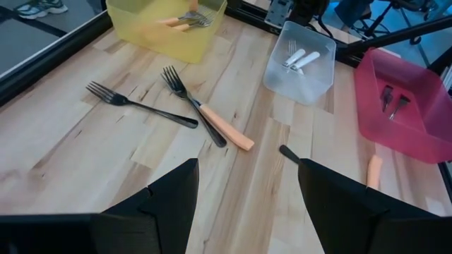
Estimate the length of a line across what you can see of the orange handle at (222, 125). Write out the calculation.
Real span ≈ 10.5 cm
Endpoints: (201, 109), (251, 148)
Span in pixels = sqrt((251 - 201)^2 + (148 - 109)^2) = 63 px
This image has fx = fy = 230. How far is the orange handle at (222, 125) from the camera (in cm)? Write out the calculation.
Depth = focal length * real span / span in pixels = 230 * 10.5 / 63 = 38.3 cm
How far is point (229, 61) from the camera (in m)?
0.491
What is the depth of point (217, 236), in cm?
28.3
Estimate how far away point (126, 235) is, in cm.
4.5
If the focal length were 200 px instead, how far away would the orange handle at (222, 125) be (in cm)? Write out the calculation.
Depth = focal length * real span / span in pixels = 200 * 10.5 / 63 = 33.3 cm
